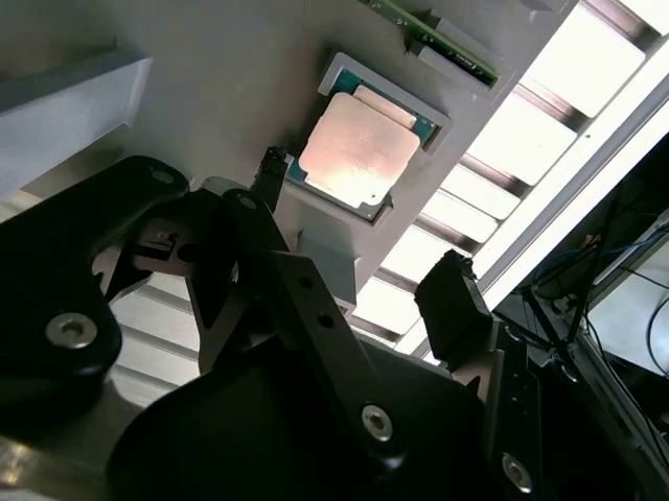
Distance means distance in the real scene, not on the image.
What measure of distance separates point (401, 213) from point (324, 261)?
4.6 cm

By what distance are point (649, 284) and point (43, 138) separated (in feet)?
4.539

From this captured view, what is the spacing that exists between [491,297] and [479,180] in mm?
79

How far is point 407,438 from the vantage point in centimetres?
6.5

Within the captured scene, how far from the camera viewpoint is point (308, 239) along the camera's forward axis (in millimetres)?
219

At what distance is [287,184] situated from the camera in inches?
7.52

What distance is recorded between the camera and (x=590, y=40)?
0.173 m

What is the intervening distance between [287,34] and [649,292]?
133.5cm

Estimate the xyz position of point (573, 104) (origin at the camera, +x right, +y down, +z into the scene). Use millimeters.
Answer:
(110, -66, 188)

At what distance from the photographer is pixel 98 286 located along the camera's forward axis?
68 millimetres

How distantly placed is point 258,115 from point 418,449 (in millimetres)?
157

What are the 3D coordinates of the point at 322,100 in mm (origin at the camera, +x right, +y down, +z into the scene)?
(-4, -65, 181)

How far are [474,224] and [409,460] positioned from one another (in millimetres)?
176

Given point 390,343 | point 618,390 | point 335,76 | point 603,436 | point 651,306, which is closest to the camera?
point 603,436

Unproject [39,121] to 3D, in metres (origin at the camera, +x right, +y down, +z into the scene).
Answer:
(-0.084, -0.036, 0.117)

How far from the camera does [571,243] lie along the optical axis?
1.209 meters

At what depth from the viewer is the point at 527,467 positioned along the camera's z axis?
6.9 centimetres

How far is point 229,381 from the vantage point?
67 mm

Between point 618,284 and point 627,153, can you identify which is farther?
point 618,284

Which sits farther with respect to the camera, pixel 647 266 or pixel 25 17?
pixel 647 266

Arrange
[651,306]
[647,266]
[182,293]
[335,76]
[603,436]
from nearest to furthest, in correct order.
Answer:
[603,436] → [335,76] → [182,293] → [647,266] → [651,306]

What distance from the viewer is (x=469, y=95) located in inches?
7.02

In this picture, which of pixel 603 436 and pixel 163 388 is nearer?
pixel 603 436
